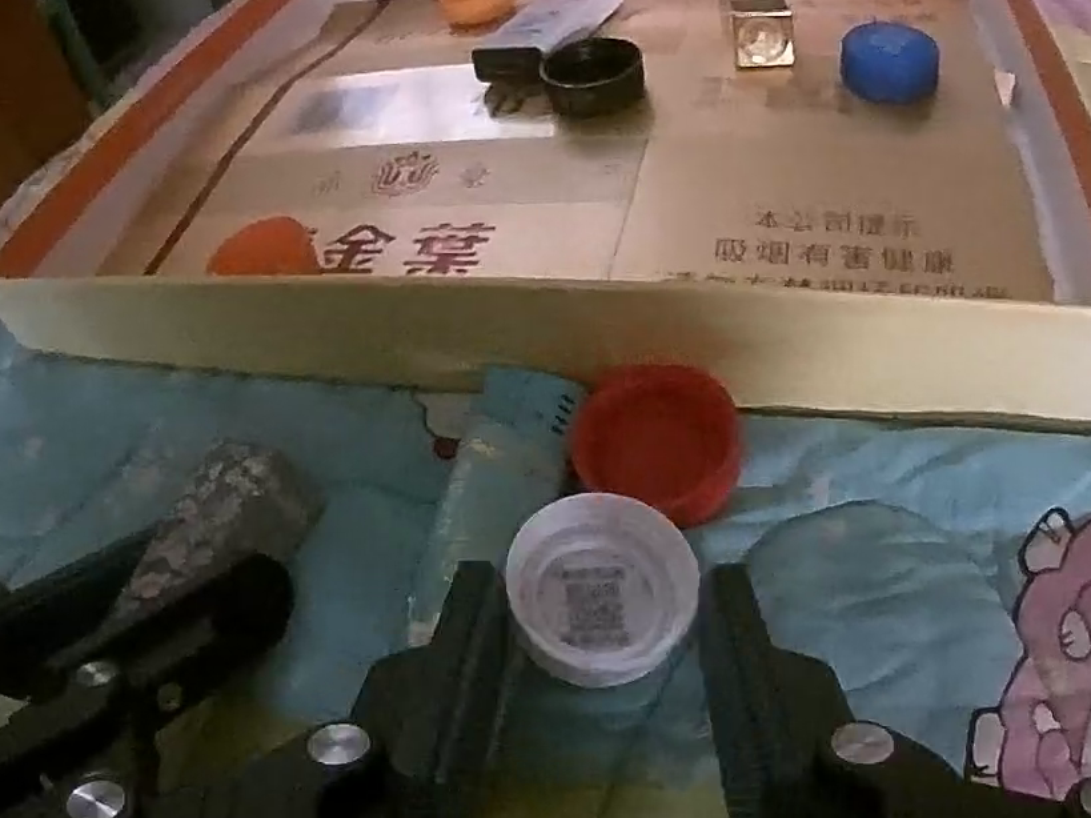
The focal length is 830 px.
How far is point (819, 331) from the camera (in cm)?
13.9
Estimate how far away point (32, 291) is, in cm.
18.6
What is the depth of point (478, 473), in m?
0.148
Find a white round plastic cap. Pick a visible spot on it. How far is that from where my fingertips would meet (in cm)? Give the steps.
Where the fingertips would meet: pixel (614, 602), depth ≈ 12.9 cm
White round plastic cap: pixel (605, 589), depth ≈ 12.6 cm
Forward = object depth - fingertip depth = 12.6 - 12.9 = -0.3 cm
Right of the fingertips ≈ -0.1 cm
Down from the fingertips ≈ -0.3 cm
Straight-line distance = √(forward² + right² + down²) = √((-0.3)² + (-0.1)² + (-0.3)²) = 0.4 cm
